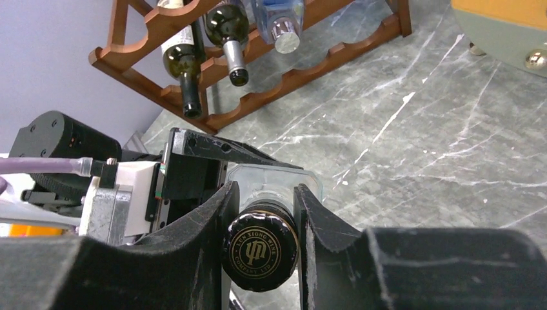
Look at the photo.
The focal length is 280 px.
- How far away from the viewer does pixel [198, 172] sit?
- It's roughly 25.5 centimetres from the lens.
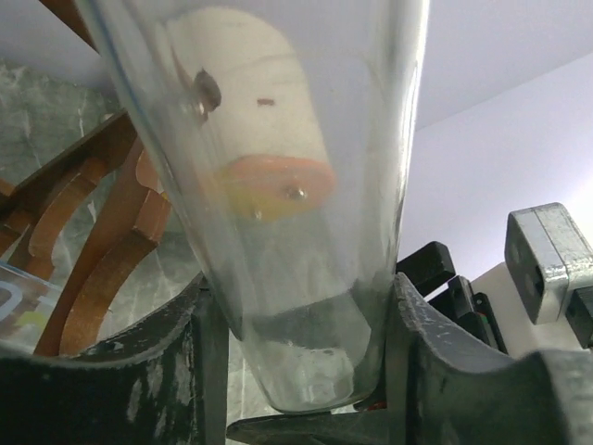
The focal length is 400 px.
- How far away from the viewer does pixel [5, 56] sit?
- It's roughly 44.9 centimetres from the lens.
